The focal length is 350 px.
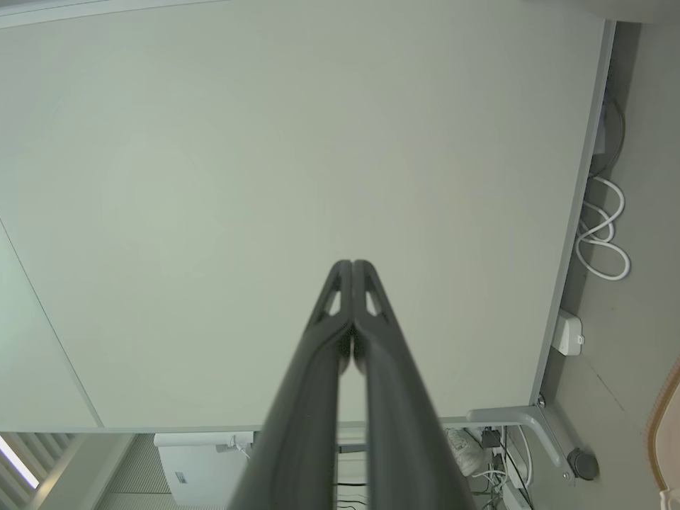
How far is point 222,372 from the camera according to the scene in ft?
2.83

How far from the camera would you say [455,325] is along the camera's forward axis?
2.575ft

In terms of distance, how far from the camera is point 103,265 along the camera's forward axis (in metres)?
0.73

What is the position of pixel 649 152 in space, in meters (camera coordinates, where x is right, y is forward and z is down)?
(0.526, 0.547, -0.174)

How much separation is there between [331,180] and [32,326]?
2.591ft

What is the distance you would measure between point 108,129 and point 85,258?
0.926 feet

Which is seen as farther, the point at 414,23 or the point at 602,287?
the point at 602,287

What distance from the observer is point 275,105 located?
0.59 metres

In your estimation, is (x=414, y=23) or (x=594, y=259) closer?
(x=414, y=23)

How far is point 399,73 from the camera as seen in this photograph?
1.843 ft

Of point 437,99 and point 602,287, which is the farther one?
point 602,287

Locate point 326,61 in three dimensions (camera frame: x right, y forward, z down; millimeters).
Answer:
(-23, 557, -315)

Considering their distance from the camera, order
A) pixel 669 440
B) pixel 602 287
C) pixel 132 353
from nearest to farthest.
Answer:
pixel 669 440 < pixel 602 287 < pixel 132 353

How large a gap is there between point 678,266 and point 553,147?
27.8 cm

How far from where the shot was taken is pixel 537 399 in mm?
890

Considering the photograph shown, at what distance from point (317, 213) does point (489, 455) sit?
4.175 ft

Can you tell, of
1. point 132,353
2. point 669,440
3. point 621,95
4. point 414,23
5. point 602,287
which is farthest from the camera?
point 132,353

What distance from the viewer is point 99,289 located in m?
0.76

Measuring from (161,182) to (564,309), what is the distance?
0.95 meters

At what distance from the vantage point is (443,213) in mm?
666

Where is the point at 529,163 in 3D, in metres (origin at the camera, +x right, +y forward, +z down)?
(0.349, 0.619, -0.168)

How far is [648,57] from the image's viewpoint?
1.737 feet

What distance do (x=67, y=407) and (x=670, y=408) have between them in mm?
1280
